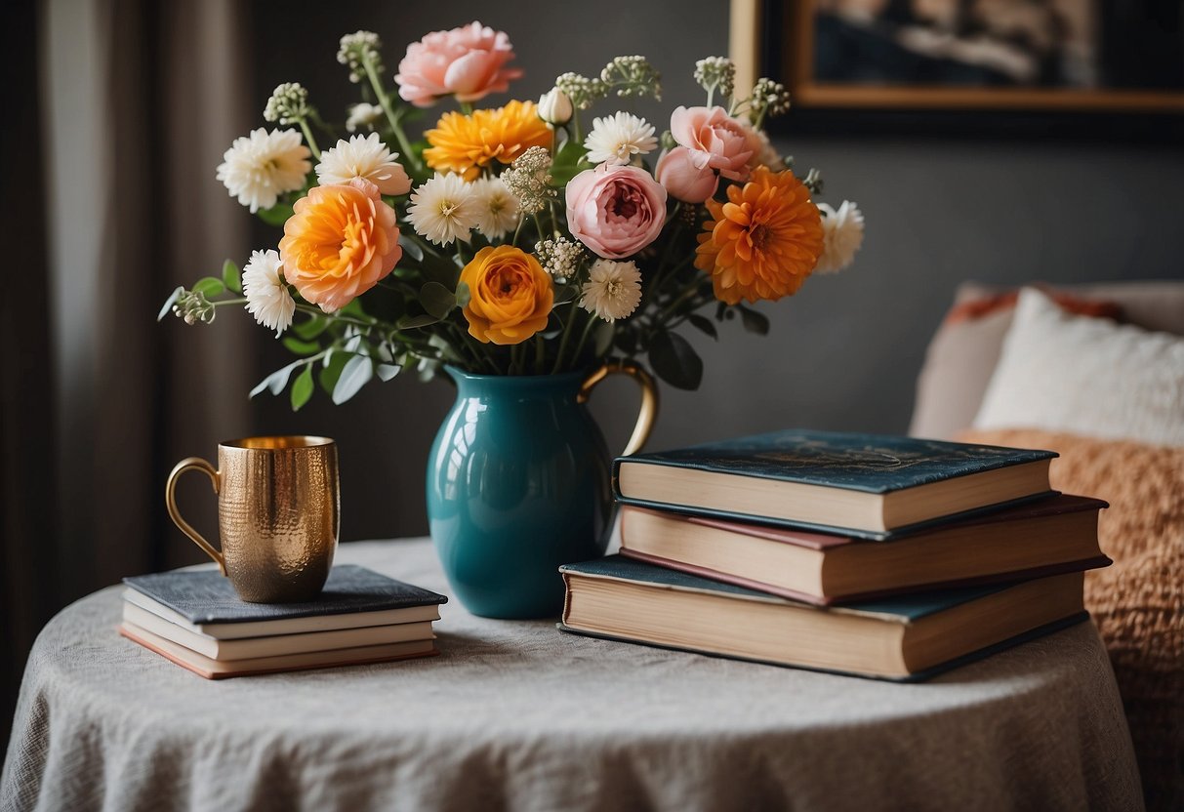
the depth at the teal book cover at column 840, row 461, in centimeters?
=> I'd estimate 114.9cm.
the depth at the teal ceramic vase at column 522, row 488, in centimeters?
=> I'd estimate 117.2cm.
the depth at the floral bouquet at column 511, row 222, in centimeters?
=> I'd estimate 114.2cm.
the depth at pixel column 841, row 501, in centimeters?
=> I'd estimate 106.4cm.
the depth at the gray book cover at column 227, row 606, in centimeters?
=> I'd estimate 110.8cm.
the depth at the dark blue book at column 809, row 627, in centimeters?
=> I'd estimate 106.9cm.
